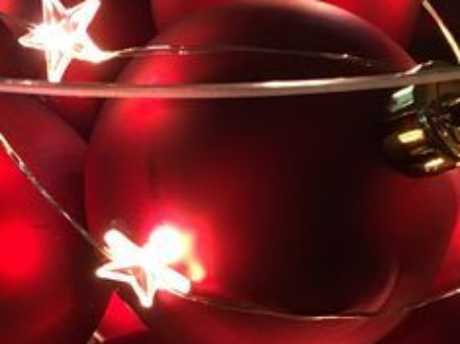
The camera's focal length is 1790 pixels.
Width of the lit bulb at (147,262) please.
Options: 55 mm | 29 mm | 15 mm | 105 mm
15 mm

